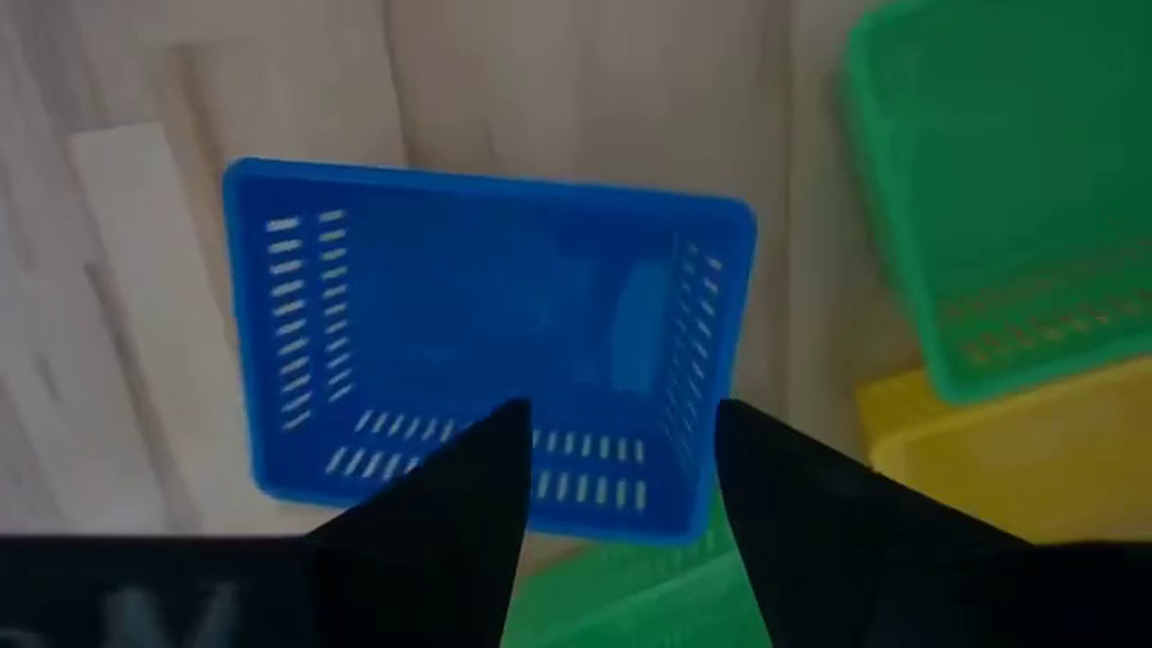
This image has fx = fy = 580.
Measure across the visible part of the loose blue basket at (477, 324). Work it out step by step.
True span: about 14.5 cm
Edge pixels: (240, 333), (730, 372)
Span in the image = sqrt((730 - 240)^2 + (372 - 333)^2) = 492 px
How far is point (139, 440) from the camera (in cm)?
25.3
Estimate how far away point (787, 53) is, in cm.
19.4
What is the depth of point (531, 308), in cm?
22.3
